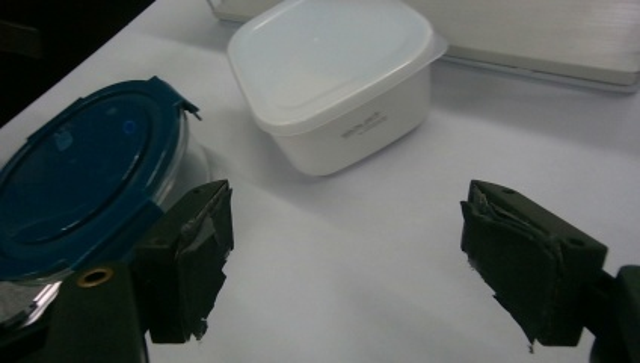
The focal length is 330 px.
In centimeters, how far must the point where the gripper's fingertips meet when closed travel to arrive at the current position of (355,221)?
9.5

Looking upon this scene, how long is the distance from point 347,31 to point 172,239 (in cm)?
17.6

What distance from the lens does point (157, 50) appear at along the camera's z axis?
0.40 metres

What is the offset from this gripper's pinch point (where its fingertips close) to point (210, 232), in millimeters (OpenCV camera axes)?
(-36, 6, -31)

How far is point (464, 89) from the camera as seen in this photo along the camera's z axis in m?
0.23

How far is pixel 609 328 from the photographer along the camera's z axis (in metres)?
0.06

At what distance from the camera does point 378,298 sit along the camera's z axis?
0.18 metres

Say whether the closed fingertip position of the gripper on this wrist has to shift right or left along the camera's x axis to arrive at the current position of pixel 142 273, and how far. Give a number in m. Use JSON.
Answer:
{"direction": "left", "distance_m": 0.045}

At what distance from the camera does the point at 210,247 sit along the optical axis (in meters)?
0.08

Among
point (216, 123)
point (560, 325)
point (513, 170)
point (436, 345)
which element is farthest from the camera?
point (216, 123)

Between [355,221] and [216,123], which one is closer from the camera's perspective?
[355,221]

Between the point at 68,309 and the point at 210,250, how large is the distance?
1.17 inches

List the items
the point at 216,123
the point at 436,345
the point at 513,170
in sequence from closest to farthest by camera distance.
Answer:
the point at 436,345, the point at 513,170, the point at 216,123

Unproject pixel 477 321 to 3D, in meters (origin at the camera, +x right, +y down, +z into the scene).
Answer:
(0.077, 0.068, 0.158)

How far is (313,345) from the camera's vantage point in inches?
6.85

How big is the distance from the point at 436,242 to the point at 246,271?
11.7cm

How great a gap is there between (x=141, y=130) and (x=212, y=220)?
15.2 cm

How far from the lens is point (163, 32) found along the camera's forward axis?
1.390 feet

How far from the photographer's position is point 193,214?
0.08m

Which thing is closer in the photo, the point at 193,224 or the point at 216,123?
the point at 193,224

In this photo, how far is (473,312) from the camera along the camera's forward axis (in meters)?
0.16

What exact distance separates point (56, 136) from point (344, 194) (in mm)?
204

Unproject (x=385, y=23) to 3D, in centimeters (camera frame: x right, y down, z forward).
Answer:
(3.9, -9.3, 19.4)

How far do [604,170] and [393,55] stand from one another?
0.426 feet

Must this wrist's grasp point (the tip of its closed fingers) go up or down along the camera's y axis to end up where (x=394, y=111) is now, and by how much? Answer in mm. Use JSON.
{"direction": "up", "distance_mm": 48}

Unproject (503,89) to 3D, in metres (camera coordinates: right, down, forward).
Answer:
(0.125, -0.062, 0.221)
